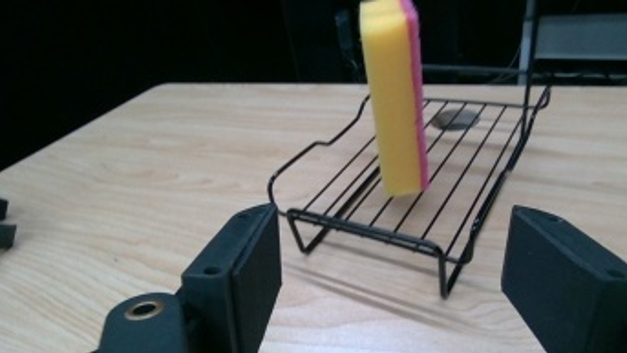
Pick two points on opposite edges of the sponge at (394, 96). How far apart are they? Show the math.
Physical size ≈ 2.8 cm
Opposite edges: (372, 98), (421, 95)
Apparent size = √((421 - 372)² + (98 - 95)²) = 49 px
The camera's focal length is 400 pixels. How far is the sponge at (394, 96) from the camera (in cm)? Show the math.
Distance = focal length · physical size / apparent size = 400 · 2.8 / 49 = 22.9 cm
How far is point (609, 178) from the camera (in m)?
0.30
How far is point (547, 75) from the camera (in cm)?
182.9
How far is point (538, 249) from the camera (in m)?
0.09
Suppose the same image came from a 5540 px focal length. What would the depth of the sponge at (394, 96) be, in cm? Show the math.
Distance = focal length · physical size / apparent size = 5540 · 2.8 / 49 = 316.6 cm
